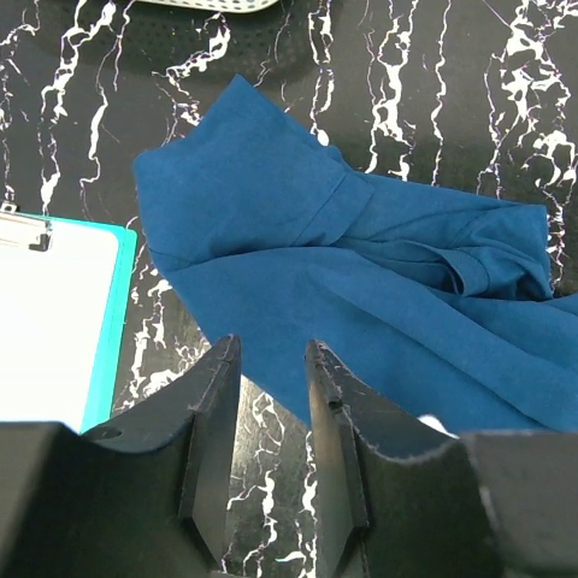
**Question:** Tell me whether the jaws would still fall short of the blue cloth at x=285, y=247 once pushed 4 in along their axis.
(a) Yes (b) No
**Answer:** (a) Yes

